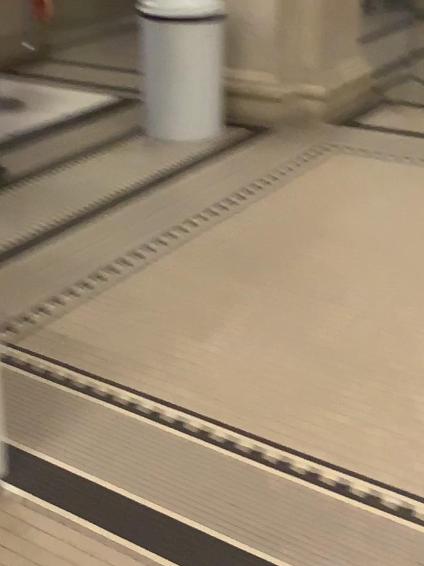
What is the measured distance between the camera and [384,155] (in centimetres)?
490

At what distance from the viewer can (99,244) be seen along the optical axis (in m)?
3.78

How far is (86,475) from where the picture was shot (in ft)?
7.97

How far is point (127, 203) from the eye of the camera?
4.19 m

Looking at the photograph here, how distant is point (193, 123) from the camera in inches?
190

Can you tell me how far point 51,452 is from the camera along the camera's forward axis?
2.52m

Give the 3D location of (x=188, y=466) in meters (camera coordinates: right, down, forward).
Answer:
(-0.06, 0.46, 2.47)

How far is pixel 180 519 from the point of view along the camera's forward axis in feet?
7.47

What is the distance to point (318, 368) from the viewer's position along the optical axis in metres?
2.92

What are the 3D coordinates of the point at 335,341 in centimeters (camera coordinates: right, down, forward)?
(39, 18, 308)

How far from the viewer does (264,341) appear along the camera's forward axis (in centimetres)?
307

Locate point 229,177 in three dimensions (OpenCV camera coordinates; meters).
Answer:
(0.08, -0.50, 4.52)

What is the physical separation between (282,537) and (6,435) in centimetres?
81
